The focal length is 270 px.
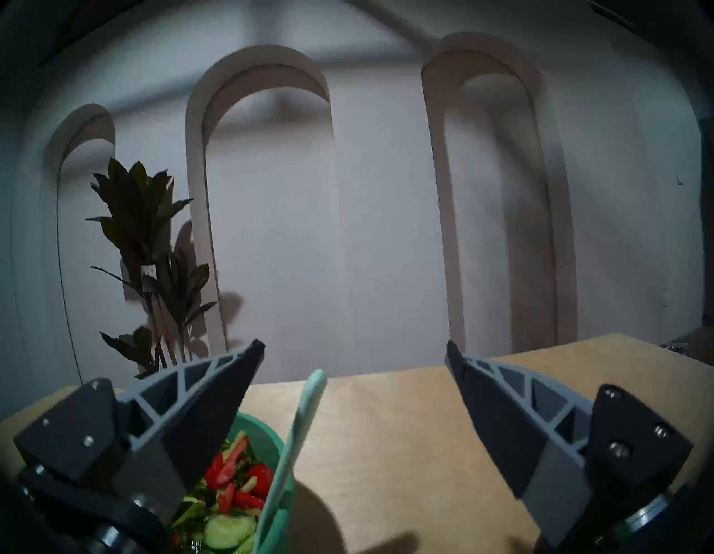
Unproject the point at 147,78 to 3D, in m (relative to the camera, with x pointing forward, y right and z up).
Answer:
(1.297, -1.233, 1.191)

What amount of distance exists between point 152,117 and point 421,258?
1.700 meters

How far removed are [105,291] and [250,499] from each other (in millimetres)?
2097

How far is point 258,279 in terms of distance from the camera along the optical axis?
5.191 ft

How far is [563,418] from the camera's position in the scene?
5.9 centimetres

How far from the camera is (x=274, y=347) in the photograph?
1.609m

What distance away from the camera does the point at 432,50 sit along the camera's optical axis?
4.415ft

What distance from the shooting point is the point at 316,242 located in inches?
61.69

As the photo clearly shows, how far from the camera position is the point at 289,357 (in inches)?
63.51

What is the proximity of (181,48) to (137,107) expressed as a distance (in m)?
0.442

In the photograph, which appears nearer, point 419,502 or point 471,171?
point 419,502

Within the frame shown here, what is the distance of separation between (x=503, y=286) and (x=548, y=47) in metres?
1.572

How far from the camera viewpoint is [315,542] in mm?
172

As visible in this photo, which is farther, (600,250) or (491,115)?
(491,115)

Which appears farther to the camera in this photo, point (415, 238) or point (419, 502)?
point (415, 238)

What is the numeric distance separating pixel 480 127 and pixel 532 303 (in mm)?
1130

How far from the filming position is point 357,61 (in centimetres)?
132.4

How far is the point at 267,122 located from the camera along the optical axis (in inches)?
59.81

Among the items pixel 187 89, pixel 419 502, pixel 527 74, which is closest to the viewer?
pixel 419 502

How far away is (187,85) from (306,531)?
192.1cm

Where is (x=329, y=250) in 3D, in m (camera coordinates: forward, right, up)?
(1.570, -0.139, 0.153)

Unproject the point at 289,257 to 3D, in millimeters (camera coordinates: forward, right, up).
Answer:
(1573, -376, 115)

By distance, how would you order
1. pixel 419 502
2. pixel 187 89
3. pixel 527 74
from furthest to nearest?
1. pixel 527 74
2. pixel 187 89
3. pixel 419 502
